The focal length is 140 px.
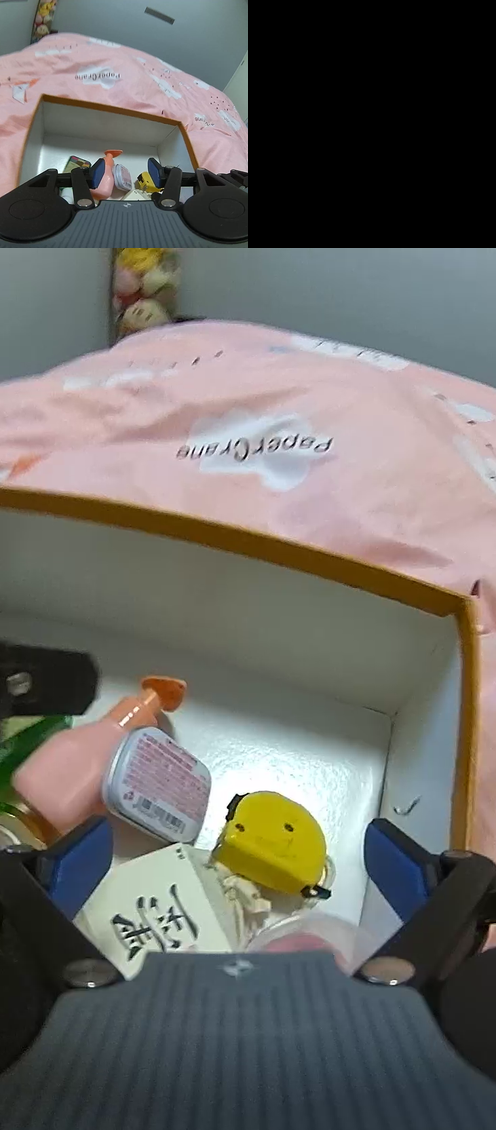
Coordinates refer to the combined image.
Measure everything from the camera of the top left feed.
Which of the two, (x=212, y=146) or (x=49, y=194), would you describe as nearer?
(x=49, y=194)

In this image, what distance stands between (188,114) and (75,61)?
52.7cm

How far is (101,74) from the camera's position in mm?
515

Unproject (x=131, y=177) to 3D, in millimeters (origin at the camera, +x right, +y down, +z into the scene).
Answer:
(15, 118, 299)

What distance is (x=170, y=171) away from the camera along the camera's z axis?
10.0cm

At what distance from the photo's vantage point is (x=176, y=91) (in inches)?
28.87

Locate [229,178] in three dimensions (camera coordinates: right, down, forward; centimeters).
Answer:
(14.4, 7.4, 14.4)

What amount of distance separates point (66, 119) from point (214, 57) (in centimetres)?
242.9

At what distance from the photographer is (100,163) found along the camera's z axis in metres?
0.12

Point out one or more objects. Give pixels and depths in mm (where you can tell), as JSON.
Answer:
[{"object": "small round tin", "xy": [122, 177], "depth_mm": 246}, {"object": "pink quilt", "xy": [107, 63], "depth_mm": 535}, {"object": "yellow tape measure", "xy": [146, 180], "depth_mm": 267}, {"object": "pink pump bottle", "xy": [107, 177]}, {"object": "orange-rimmed white box", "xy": [111, 109], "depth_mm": 253}, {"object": "green patterned tin", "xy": [77, 164]}]

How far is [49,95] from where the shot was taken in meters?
0.21

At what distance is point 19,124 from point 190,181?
12.79 inches

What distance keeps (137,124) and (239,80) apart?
8.380 feet

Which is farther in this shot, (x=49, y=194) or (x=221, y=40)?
(x=221, y=40)

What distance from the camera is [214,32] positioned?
1.51 meters

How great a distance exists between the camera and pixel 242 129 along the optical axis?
73.1 centimetres

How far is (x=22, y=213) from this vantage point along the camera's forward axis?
0.04 m

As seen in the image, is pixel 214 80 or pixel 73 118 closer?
pixel 73 118
